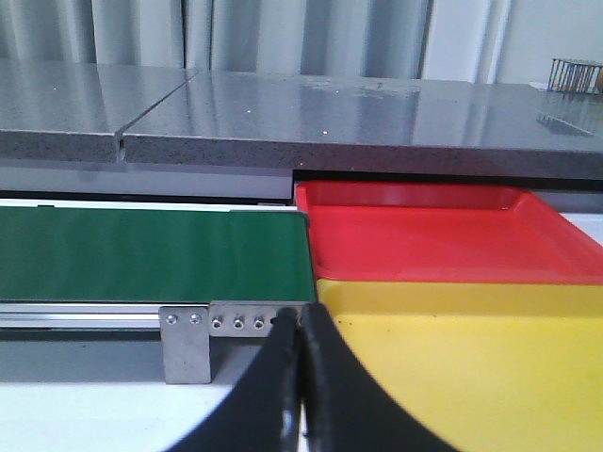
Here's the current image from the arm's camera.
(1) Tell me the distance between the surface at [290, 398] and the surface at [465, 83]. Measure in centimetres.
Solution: 117.8
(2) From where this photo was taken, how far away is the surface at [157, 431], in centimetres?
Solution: 30.9
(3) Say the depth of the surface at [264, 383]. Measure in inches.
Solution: 3.1
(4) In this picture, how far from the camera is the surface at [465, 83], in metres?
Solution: 1.125
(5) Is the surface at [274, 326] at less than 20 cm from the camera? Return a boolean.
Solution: True
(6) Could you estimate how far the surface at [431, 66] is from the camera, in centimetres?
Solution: 116.2
